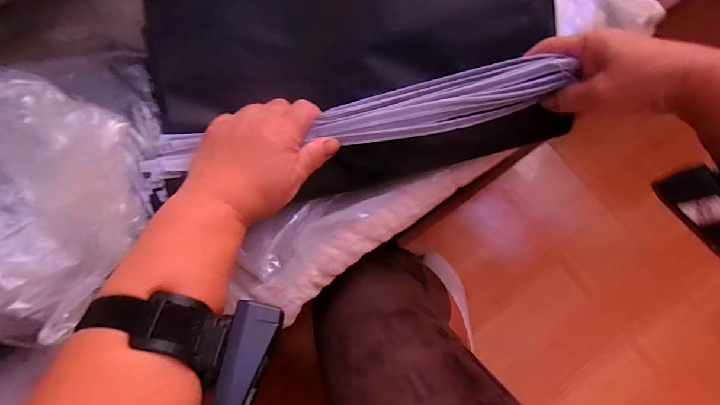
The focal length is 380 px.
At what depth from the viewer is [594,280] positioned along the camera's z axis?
79.1 cm

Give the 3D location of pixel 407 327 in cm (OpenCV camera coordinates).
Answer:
(5.0, 13.2, 39.7)

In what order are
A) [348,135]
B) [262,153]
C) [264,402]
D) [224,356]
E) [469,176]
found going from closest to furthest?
[224,356] < [262,153] < [348,135] < [469,176] < [264,402]

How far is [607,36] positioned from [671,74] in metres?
0.055

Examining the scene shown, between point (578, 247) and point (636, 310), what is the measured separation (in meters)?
0.155

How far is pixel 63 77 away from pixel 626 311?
96.8 cm

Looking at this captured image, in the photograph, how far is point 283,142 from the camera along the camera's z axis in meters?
0.301

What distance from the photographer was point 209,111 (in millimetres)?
356

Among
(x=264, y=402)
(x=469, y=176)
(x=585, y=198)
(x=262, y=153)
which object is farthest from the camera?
(x=264, y=402)

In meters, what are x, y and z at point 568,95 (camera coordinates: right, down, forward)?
(0.178, -0.091, 0.322)

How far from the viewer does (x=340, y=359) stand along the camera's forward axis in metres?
0.383

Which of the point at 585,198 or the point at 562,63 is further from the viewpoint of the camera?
the point at 585,198

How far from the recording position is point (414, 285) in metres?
0.444

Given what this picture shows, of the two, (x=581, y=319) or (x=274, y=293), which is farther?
(x=581, y=319)

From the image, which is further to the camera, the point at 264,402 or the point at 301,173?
the point at 264,402

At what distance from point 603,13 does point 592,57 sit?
0.125m

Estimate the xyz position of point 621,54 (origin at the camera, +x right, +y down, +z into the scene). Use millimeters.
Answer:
(195, -110, 281)

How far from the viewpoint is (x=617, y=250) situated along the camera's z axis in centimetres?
77.4

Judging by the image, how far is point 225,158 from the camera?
292mm

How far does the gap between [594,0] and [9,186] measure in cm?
52.0

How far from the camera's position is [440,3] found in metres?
0.350

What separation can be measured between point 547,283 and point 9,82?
896 mm

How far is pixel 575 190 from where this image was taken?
79.3 centimetres
